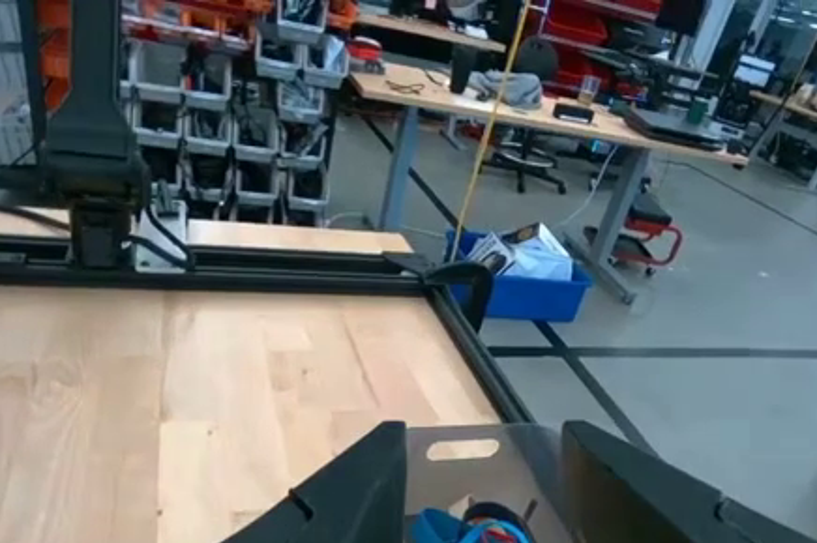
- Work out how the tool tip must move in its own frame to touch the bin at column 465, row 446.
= Right by 0.8 in; down by 6.7 in; forward by 11.5 in.
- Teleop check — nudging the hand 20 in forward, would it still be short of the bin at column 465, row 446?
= Nope.
